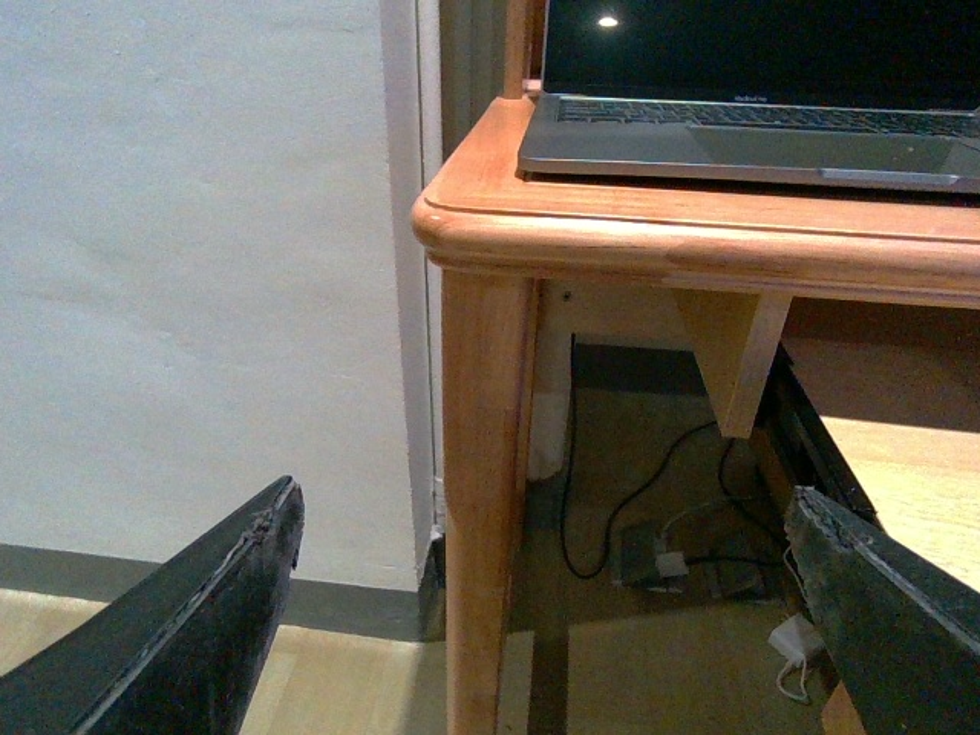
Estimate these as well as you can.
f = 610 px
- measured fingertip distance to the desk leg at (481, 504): 253 mm
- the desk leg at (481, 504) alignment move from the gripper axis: 13 mm to the left; 168 mm down
